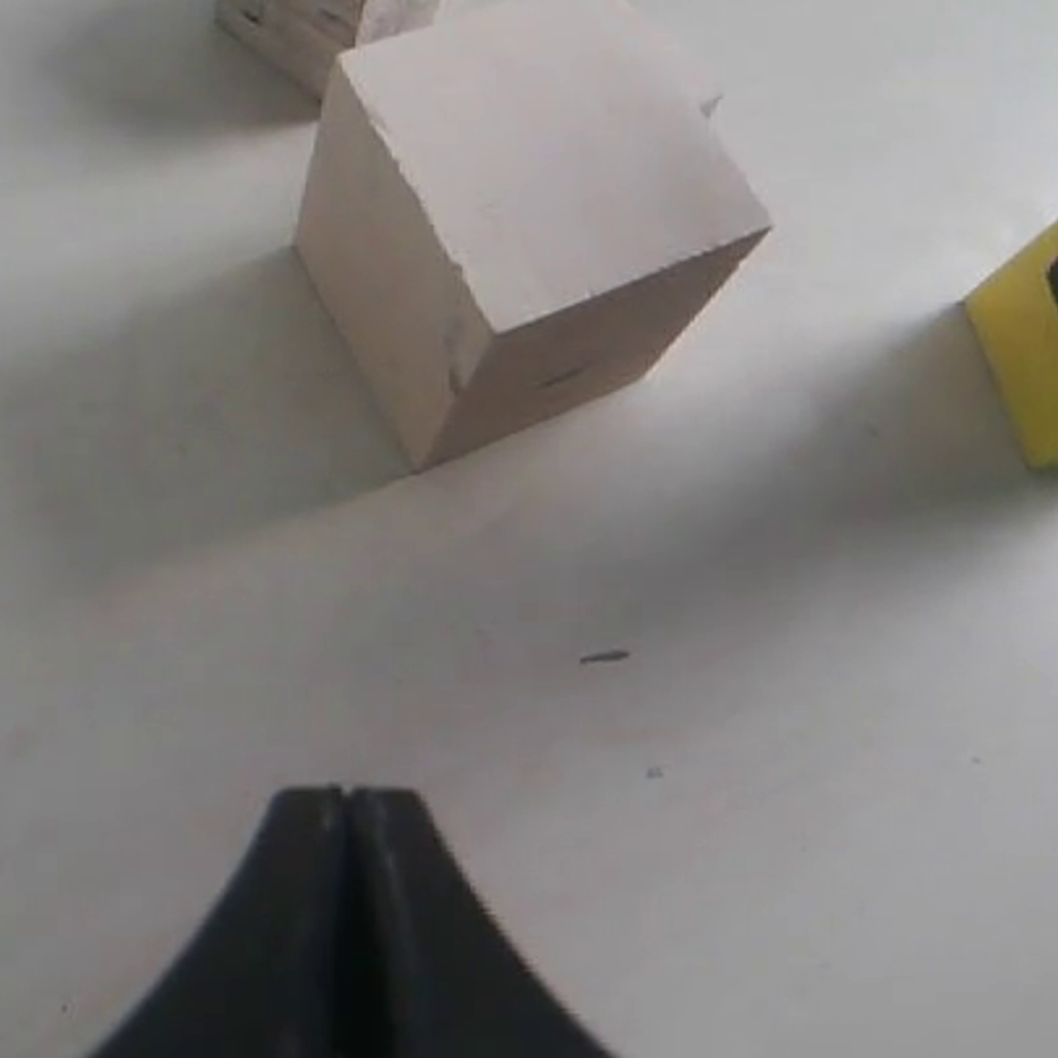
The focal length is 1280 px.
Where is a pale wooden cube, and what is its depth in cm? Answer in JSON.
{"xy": [526, 202], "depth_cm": 29.7}
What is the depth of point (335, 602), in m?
0.338
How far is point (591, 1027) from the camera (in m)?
0.313
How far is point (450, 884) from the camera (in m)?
0.098
